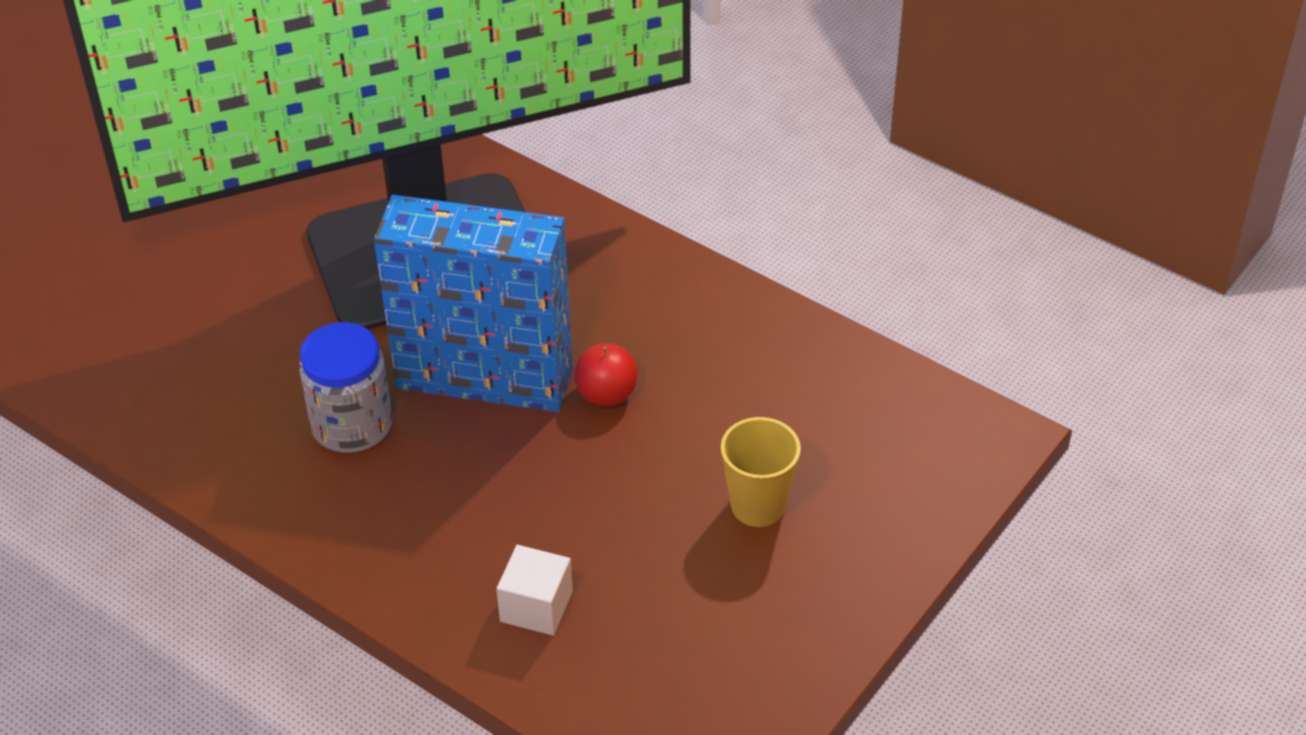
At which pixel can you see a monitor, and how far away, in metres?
[350, 98], 1.991 metres

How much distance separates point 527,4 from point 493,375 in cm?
34.8

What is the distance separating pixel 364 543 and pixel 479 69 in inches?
18.22

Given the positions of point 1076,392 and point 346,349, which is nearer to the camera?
point 346,349

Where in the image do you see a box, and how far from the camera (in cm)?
(476, 301), 193.4 cm

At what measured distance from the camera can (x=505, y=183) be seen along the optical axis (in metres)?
2.227

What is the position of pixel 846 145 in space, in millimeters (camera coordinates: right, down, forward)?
(302, -346, 3328)

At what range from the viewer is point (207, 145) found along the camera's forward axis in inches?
77.64

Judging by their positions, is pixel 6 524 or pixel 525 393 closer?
pixel 525 393

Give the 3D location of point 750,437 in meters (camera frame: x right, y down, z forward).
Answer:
(0.088, 0.063, 1.920)

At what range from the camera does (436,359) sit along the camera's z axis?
2004mm

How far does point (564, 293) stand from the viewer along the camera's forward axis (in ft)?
6.461

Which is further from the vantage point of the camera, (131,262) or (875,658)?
(131,262)

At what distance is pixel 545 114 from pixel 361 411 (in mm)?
359

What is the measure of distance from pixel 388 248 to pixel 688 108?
154.6 cm

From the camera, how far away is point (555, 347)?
6.434 ft

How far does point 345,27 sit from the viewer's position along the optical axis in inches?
76.06

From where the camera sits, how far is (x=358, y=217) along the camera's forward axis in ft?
7.200

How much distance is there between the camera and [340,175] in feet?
7.390
